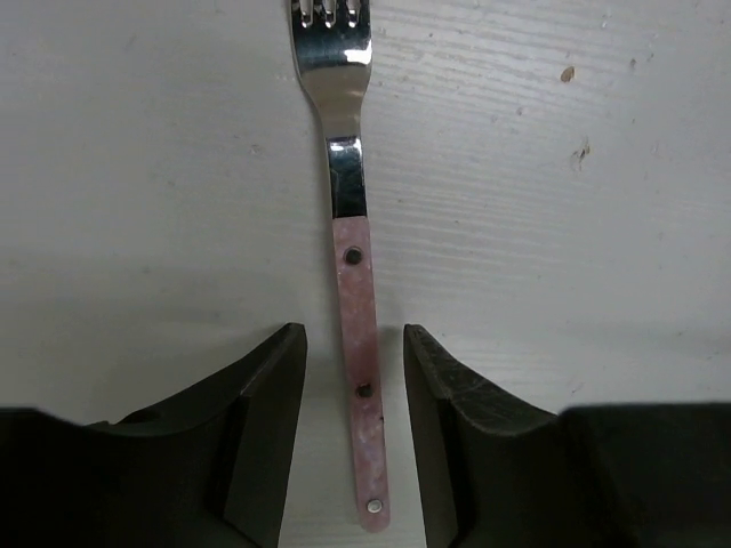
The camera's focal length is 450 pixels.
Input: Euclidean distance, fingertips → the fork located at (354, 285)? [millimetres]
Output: 16 millimeters
